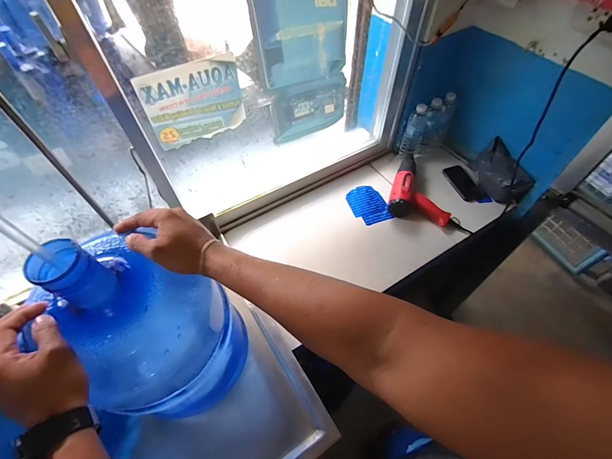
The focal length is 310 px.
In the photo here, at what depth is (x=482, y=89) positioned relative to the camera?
38.77 inches

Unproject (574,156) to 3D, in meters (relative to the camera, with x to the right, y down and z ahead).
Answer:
(0.681, -0.185, 0.781)

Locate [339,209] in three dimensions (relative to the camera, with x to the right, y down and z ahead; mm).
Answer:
(112, -67, 1018)

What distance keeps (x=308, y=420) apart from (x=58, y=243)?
1.845ft

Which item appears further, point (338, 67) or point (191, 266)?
point (338, 67)

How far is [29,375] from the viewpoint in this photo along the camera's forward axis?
1.019ft

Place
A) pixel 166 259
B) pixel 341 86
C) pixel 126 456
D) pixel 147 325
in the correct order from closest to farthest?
pixel 166 259
pixel 147 325
pixel 126 456
pixel 341 86

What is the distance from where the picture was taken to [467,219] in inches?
39.84

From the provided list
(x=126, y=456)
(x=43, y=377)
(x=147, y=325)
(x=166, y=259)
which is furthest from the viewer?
(x=126, y=456)

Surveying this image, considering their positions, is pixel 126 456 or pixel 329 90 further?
pixel 329 90

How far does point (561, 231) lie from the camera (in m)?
1.703

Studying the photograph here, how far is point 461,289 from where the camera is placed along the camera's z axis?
1404mm

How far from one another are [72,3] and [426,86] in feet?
2.929

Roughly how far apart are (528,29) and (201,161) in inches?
34.78

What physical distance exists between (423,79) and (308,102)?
0.397m

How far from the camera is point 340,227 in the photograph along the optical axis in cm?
99.1

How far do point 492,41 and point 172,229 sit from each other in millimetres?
990

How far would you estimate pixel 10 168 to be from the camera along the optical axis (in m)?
0.573

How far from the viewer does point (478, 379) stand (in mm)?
229

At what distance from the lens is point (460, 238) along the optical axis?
92.5 centimetres

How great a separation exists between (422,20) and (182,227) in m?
0.813

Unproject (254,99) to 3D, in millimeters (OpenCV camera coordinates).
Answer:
(-118, -302, 713)

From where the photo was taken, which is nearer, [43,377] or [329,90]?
[43,377]
